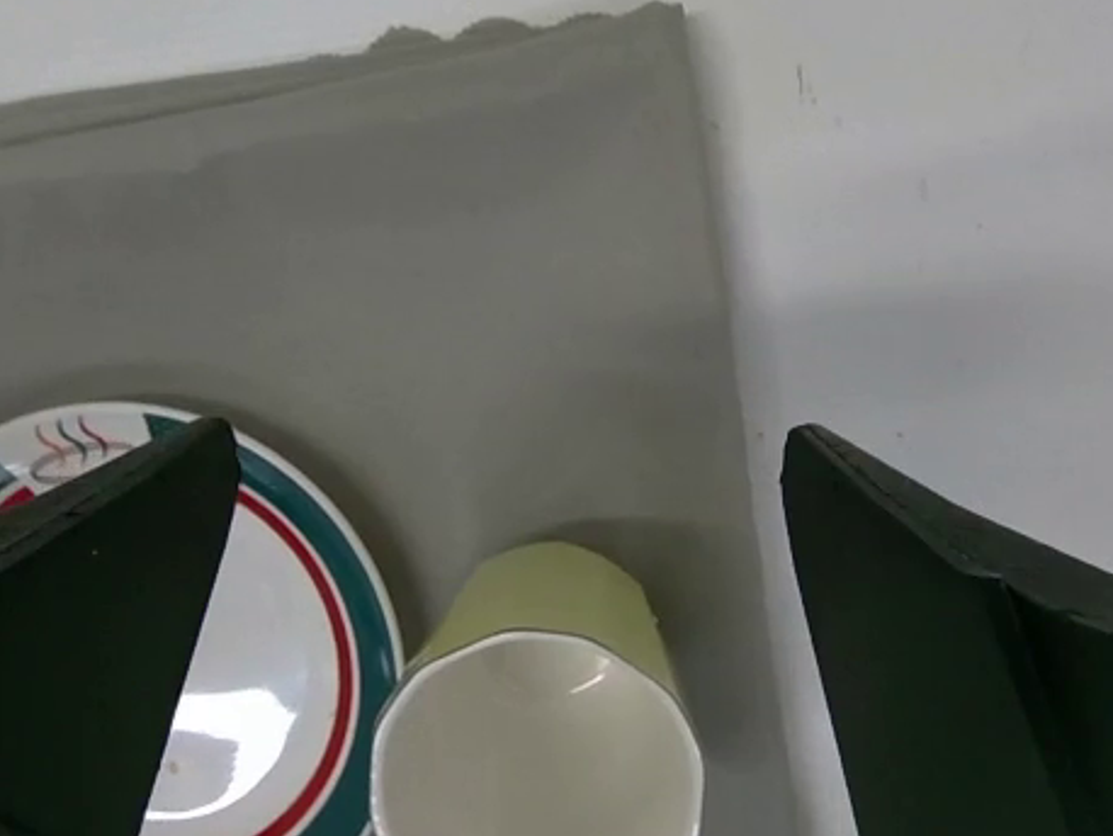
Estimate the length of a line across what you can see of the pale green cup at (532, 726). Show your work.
True size ~ 7.5 cm
Opposite edges: (380, 726), (688, 726)
Size in pixels = 688 - 380 = 308 px
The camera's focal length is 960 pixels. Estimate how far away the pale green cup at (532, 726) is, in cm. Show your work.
Depth = focal length * true size / size in pixels = 960 * 7.5 / 308 = 23.4 cm
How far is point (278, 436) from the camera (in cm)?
34.2
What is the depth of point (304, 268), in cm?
33.5
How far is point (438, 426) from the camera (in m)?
0.338
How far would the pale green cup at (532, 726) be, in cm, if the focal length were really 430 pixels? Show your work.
Depth = focal length * true size / size in pixels = 430 * 7.5 / 308 = 10.5 cm
